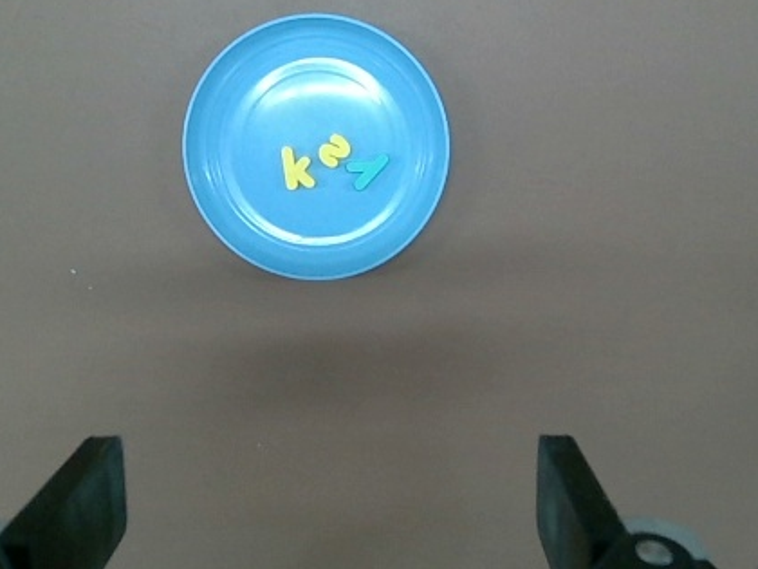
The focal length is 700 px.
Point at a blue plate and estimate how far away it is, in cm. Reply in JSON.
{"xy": [318, 123], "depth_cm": 53.4}
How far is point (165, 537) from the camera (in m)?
0.569
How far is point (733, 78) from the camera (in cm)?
55.3
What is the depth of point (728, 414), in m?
0.581
